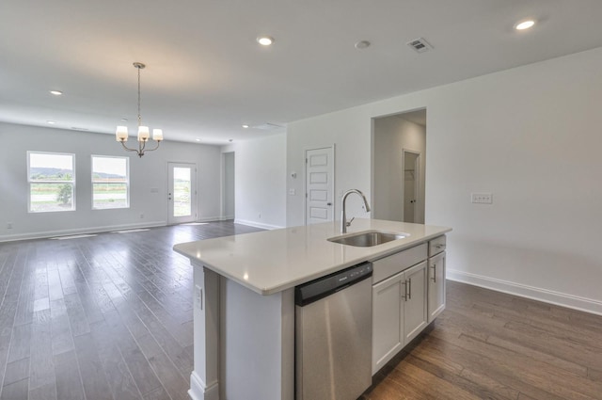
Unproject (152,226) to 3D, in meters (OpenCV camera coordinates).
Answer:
(-4.44, 0.79, 8.23)

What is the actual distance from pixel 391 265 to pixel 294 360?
35.6 inches

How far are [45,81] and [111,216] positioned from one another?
4820 mm

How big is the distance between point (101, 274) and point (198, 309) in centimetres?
325

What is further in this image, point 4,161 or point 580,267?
point 4,161

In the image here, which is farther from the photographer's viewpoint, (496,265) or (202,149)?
(202,149)

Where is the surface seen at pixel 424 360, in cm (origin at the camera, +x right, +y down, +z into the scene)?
(92, 119, 204)

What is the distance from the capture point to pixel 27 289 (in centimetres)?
337

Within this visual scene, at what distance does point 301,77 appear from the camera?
11.6ft

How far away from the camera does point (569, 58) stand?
2.90m

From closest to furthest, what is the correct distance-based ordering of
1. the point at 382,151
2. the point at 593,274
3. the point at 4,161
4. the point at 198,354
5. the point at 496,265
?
the point at 198,354
the point at 593,274
the point at 496,265
the point at 382,151
the point at 4,161

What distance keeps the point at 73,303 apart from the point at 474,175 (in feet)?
16.3

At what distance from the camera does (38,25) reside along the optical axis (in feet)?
7.73

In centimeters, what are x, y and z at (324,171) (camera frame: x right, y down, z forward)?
(46, -56, 546)

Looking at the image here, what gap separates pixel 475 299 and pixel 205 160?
28.0ft

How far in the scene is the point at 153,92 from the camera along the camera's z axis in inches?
161

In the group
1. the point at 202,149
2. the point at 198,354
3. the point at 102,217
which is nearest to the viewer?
the point at 198,354

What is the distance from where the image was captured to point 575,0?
2064 millimetres

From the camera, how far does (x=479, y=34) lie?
253 centimetres

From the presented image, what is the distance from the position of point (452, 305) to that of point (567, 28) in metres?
2.80

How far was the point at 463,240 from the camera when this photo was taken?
11.9 ft

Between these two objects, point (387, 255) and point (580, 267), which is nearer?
point (387, 255)

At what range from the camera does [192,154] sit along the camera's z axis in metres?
9.07
